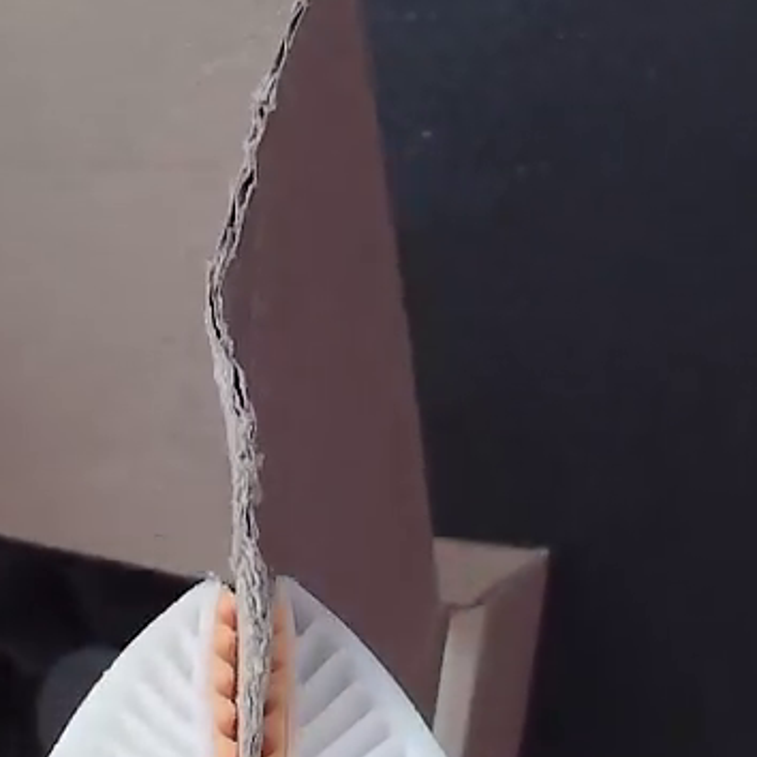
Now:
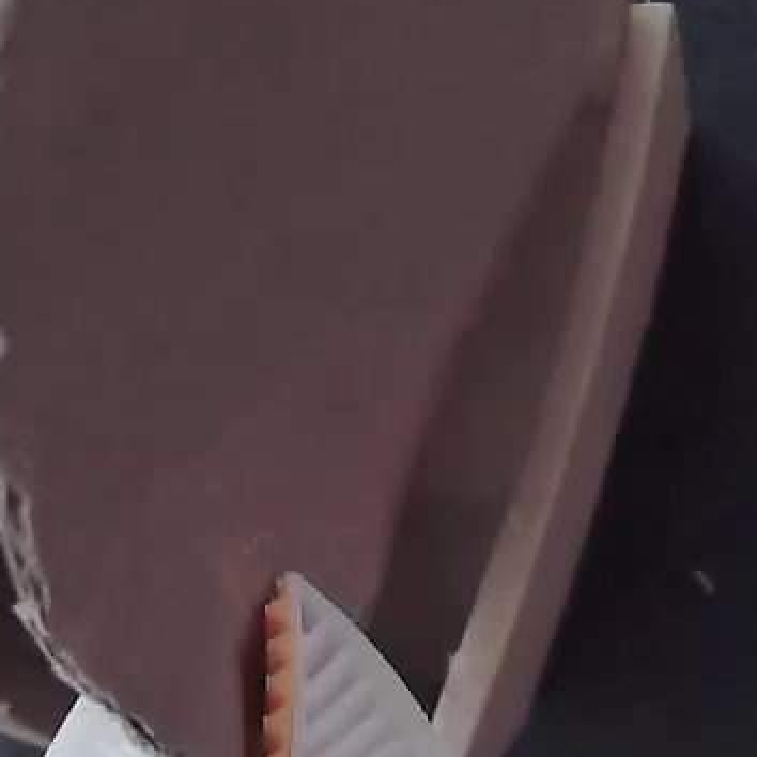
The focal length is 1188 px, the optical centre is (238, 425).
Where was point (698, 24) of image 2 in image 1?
[576, 461]
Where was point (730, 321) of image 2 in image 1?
[586, 709]
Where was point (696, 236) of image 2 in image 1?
[561, 644]
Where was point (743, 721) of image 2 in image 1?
out of view
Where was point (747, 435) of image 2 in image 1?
out of view
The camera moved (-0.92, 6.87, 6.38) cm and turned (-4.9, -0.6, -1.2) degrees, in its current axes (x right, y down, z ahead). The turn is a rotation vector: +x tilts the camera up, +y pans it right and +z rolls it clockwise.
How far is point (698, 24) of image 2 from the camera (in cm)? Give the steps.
Same point in image 1: (576, 461)
Lens distortion: too large to triangulate
Depth by eye ≈ 21.0 cm
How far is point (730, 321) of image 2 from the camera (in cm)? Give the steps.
Same point in image 1: (586, 709)
Lens distortion: too large to triangulate
Depth by eye ≈ 21.2 cm
